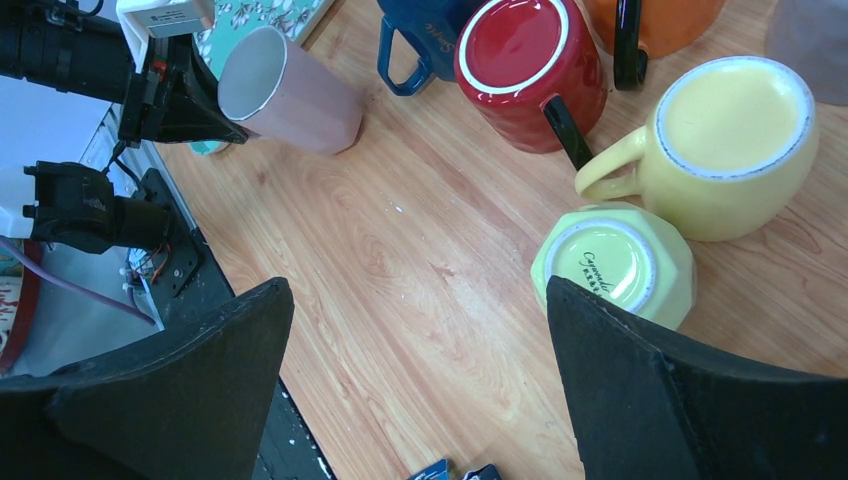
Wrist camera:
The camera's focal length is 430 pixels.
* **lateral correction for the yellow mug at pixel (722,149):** right
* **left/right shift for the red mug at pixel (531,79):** 7 cm right
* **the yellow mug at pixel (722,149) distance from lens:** 18 cm
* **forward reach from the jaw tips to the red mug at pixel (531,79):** 15 cm
